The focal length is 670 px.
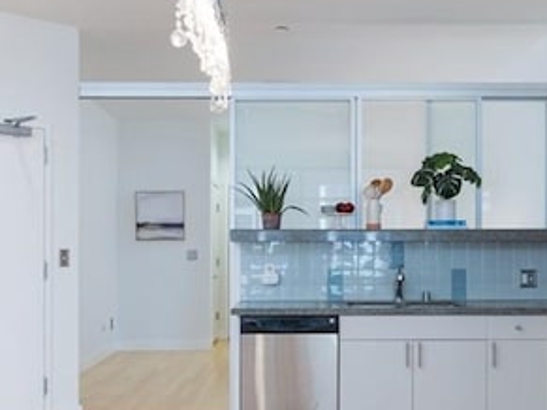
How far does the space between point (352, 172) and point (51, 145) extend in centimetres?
209

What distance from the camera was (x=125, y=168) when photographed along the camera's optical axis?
814 cm

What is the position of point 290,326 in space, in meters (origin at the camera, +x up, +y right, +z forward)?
(-0.73, 0.10, 4.02)

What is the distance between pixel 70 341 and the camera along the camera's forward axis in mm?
4722

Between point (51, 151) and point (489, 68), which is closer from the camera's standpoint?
point (51, 151)

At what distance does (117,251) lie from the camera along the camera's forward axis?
804cm

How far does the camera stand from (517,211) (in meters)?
4.67

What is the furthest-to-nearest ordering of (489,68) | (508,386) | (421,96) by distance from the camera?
(489,68), (421,96), (508,386)

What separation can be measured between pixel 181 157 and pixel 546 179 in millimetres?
4603

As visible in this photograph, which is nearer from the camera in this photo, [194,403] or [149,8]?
[149,8]

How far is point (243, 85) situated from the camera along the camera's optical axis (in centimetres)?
471

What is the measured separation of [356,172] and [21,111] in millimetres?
2307

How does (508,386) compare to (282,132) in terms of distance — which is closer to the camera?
(508,386)

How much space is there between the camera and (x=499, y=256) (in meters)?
4.61

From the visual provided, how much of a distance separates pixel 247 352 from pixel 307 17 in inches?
87.5

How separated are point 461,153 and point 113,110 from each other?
4.37 metres

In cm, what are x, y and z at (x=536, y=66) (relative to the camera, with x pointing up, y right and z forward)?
(103, 199, 513)

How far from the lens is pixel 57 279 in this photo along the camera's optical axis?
468cm

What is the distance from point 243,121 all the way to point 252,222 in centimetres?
71

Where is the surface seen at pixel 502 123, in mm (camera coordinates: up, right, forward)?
(565, 1607, 4742)

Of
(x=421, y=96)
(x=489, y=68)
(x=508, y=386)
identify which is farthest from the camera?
(x=489, y=68)

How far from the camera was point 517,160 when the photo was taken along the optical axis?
4.72m

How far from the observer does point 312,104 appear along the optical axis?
477 cm
